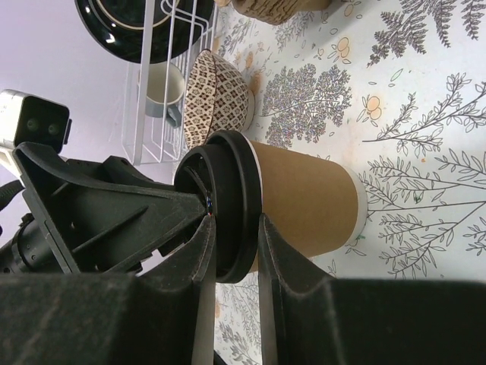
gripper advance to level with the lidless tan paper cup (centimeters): 2.2
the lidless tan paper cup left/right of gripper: right
